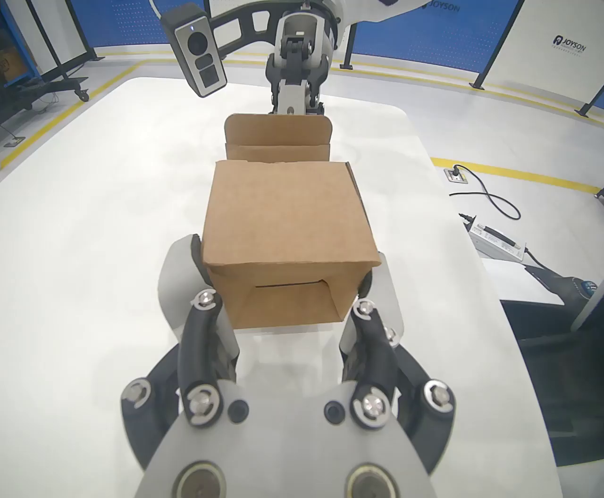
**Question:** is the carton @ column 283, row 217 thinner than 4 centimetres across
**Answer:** Nope.

